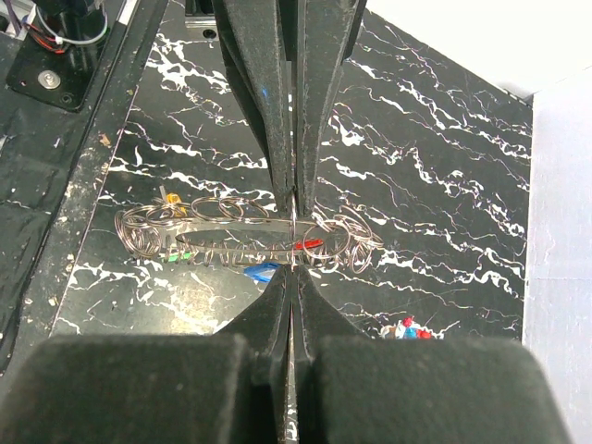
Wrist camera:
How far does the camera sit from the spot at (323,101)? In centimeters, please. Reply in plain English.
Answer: The camera is 12.4 centimeters from the spot at (323,101).
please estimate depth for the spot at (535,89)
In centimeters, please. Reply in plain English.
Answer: I'd estimate 75.6 centimeters.
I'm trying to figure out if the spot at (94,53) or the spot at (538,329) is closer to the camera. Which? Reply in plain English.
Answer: Closer: the spot at (94,53)
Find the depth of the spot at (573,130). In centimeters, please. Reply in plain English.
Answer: About 67.1 centimeters.
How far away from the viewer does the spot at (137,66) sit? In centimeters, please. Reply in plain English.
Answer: Somewhere near 43.1 centimeters.
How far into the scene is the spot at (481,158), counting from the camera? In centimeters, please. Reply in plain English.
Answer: 65.9 centimeters or so.
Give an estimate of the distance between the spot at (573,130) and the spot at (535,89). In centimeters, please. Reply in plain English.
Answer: My estimate is 14.0 centimeters.
